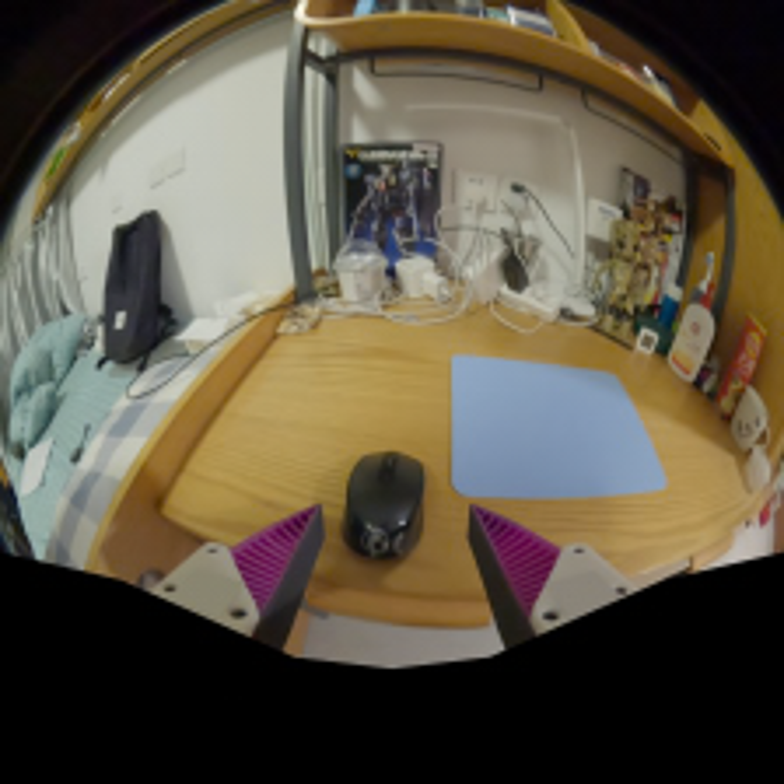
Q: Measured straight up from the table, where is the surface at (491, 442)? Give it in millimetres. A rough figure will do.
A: 0 mm.
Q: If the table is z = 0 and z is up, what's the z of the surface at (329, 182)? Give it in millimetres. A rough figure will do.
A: 223 mm.
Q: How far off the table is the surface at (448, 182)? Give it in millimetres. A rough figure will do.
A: 219 mm.
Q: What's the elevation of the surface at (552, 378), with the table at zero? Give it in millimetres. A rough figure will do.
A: 0 mm.
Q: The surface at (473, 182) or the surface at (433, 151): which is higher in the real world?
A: The surface at (433, 151).
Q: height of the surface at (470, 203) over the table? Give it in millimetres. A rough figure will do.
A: 174 mm.
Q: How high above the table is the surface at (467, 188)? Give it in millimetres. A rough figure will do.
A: 208 mm.
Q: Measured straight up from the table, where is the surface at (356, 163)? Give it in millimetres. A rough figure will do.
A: 258 mm.
